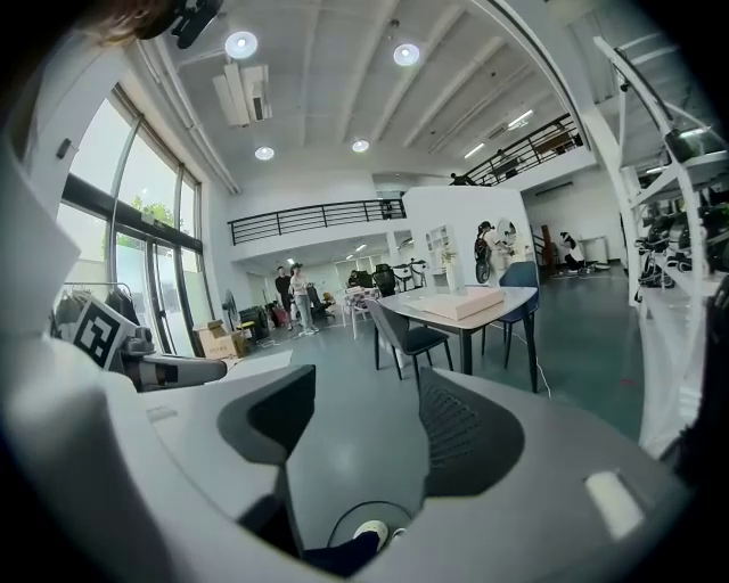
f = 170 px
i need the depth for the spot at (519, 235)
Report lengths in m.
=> 2.73 m
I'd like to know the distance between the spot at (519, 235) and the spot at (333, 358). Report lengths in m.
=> 4.13 m
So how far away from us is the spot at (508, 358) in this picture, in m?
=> 1.13 m
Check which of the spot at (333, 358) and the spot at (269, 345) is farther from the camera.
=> the spot at (269, 345)
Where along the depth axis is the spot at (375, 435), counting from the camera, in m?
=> 0.87 m
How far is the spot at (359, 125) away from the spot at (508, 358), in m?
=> 7.31 m
